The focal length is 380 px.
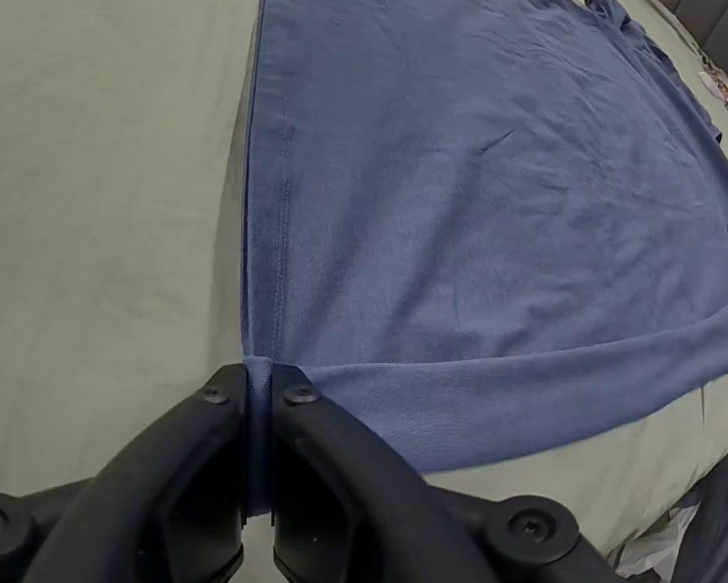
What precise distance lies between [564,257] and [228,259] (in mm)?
186

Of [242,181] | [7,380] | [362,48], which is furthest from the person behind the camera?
[362,48]

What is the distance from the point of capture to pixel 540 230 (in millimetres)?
213

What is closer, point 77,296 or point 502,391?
point 77,296

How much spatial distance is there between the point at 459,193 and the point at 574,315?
0.093 meters

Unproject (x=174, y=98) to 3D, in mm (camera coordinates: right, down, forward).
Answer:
(-100, -103, 168)

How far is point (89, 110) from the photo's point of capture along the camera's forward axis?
0.149 metres

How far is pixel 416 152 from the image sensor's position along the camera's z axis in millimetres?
196

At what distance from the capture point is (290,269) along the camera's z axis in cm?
15.0

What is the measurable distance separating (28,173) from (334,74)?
7.22 inches

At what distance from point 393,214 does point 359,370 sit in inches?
2.86

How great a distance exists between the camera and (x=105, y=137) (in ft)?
0.487

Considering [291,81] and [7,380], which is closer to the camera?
[7,380]

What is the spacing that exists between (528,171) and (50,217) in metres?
0.268

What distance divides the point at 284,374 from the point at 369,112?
0.157 m

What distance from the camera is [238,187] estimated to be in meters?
0.161

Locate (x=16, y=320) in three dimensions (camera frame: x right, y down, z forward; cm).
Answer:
(-13.8, 2.1, 11.1)

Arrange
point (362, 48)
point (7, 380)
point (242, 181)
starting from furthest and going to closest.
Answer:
point (362, 48)
point (242, 181)
point (7, 380)

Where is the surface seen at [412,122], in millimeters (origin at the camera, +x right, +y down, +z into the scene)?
(32, -95, 206)

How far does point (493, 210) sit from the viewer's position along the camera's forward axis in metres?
0.204

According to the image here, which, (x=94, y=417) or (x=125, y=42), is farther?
(x=125, y=42)

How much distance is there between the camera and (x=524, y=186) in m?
0.218

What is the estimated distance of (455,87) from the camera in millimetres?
232
